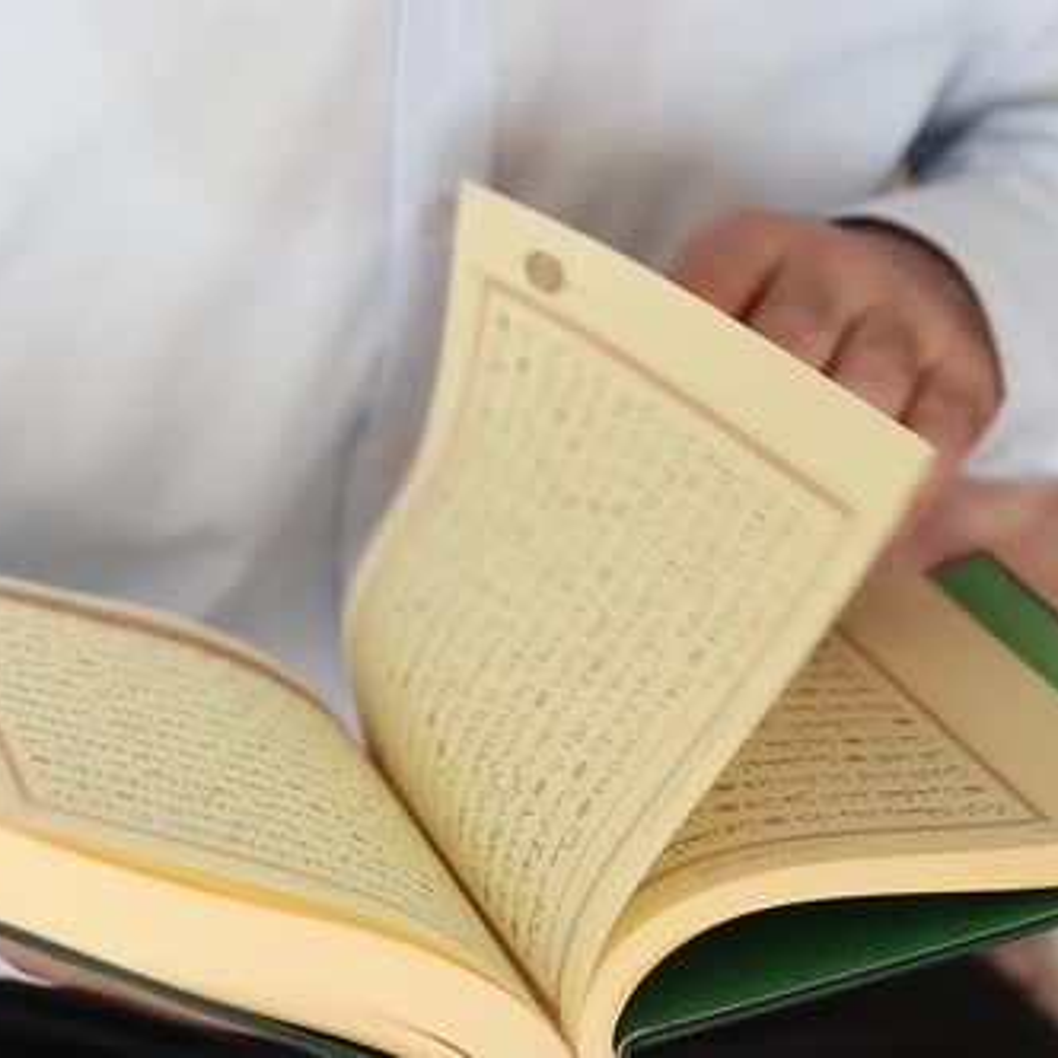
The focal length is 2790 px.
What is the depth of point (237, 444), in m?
0.937
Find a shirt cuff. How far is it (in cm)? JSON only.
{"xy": [1024, 323], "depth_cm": 90.0}
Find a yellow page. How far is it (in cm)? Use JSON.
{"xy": [597, 572], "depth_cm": 75.3}
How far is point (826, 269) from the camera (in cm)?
84.6
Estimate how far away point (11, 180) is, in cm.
85.1
